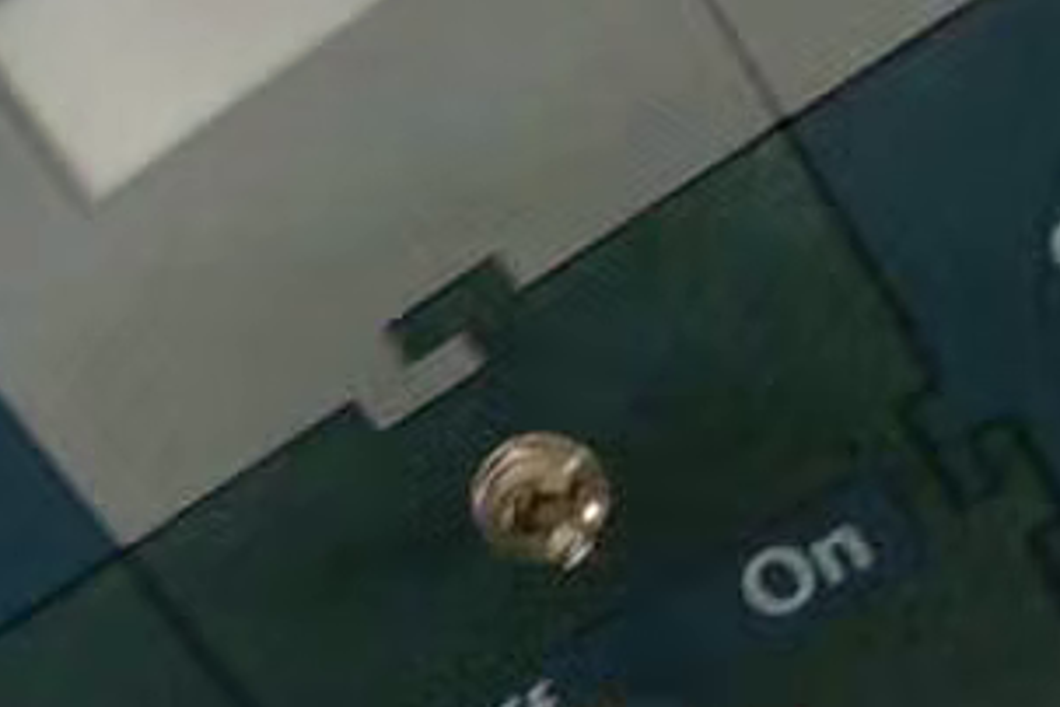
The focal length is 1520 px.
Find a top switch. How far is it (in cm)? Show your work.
Location: (543, 502)
Endpoints: (474, 481), (610, 515)
Size in the image = sqrt((610 - 474)^2 + (515 - 481)^2) = 140 px
Real size: about 1.8 cm
Distance from the camera = focal length * real size / size in the image = 1520 * 1.8 / 140 = 19.5 cm
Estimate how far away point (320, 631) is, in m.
0.20
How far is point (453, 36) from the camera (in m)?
0.18
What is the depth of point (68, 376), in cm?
19.4
